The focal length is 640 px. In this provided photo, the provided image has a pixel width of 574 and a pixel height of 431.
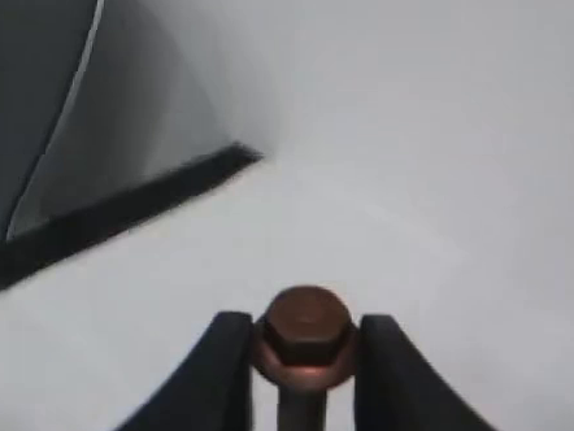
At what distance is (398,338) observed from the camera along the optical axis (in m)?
0.105

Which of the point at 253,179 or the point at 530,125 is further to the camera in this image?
the point at 253,179

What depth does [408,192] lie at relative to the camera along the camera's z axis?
747 mm

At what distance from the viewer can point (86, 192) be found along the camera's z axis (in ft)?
3.625

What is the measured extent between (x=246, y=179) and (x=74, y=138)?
16.95 inches

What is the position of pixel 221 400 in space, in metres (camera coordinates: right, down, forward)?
(-0.009, 0.025, 0.087)

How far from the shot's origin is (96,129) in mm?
1031

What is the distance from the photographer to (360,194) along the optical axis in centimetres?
78.6

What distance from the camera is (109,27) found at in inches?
36.65

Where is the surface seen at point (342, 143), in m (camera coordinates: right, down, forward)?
(0.067, -0.088, 0.775)

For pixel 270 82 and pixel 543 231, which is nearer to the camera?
pixel 543 231

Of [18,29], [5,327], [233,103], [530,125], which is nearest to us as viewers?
[5,327]

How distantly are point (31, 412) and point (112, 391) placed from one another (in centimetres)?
5.6

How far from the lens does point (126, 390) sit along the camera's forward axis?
491mm

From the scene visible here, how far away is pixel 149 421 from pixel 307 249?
1.976ft

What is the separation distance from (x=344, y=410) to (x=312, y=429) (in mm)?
407

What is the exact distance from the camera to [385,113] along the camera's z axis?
0.729 metres

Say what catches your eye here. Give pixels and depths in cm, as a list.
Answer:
- white bench (490, 231): 70.6 cm
- copper bolt (304, 331): 11.3 cm
